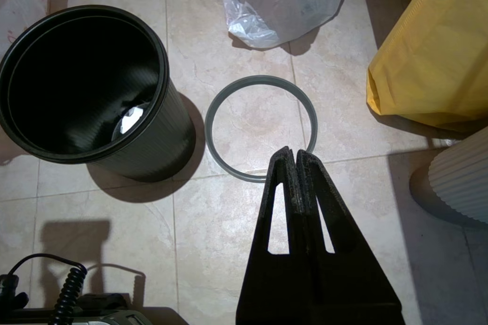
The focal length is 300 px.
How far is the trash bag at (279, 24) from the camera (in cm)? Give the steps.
Real size ≈ 23.2 cm
Edges: (226, 24), (322, 24)
Size in the image = 322 − 226 = 96 px
Depth = focal length × real size ÷ size in the image = 300 × 23.2 ÷ 96 = 72.5 cm
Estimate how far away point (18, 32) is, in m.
0.72
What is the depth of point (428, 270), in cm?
62.7
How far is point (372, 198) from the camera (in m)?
0.66
